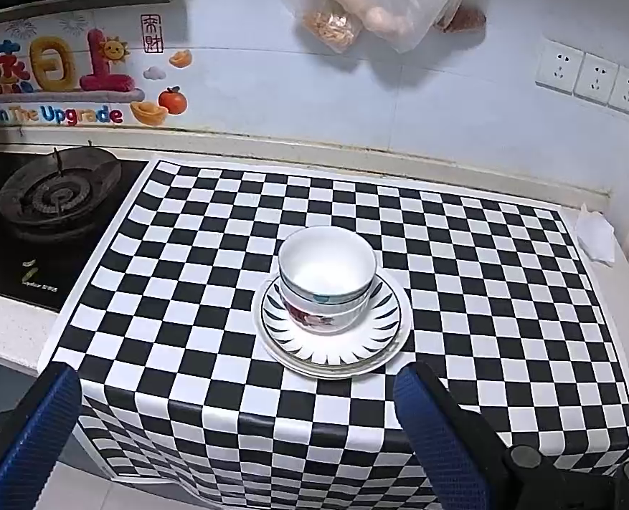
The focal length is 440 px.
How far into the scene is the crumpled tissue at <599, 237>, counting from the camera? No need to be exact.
~76 cm.
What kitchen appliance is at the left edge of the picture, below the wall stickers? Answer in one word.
Stove
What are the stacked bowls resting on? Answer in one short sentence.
The bowls are resting on a stack of plates.
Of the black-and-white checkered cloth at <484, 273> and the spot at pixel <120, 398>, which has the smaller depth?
The spot at pixel <120, 398>.
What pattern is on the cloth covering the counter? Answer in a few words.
Black and white checks
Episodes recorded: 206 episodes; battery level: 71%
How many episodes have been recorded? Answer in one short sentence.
206 episodes have been recorded.
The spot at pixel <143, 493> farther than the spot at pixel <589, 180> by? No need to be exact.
~18 cm.
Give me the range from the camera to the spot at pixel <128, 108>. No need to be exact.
~78 cm.
